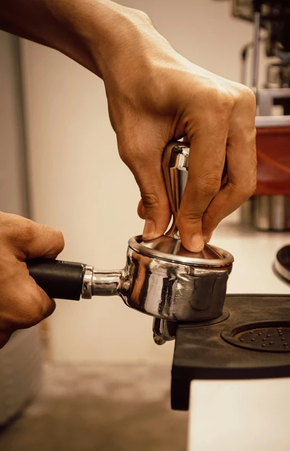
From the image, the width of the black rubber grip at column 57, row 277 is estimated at 2.6 centimeters.
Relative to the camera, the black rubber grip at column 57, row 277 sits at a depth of 47.1 centimeters.
